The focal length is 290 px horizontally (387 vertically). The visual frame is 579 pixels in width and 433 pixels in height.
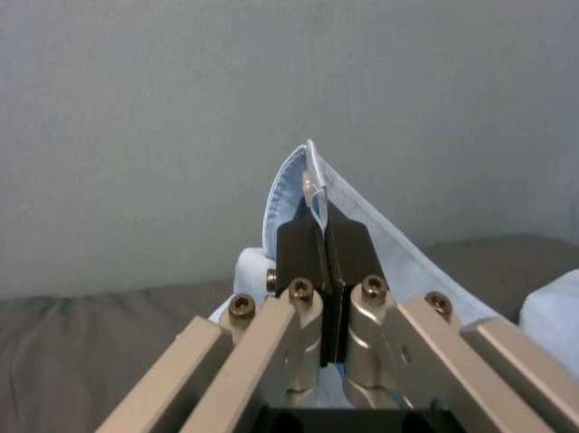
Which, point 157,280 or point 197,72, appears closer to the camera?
point 197,72

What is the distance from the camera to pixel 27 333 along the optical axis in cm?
39.4

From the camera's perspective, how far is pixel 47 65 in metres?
0.344

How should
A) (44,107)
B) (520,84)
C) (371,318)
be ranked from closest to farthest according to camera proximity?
(371,318)
(44,107)
(520,84)

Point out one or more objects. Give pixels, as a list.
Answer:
- light blue shirt [287,193]

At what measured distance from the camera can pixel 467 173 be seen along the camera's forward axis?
535 millimetres

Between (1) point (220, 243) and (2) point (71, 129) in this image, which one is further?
(1) point (220, 243)

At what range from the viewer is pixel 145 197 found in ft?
1.437

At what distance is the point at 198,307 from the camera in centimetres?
43.3

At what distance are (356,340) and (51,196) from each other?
0.479m

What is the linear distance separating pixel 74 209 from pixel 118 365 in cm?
19.1

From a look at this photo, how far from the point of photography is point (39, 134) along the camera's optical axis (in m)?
0.374

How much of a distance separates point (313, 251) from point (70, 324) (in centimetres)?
44.0

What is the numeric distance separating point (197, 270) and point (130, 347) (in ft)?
0.516

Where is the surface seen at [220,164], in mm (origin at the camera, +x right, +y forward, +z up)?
(-102, 439, 58)

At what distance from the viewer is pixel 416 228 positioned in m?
0.568

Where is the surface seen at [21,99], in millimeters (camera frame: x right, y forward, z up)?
(-326, 353, 107)

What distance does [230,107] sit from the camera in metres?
0.407
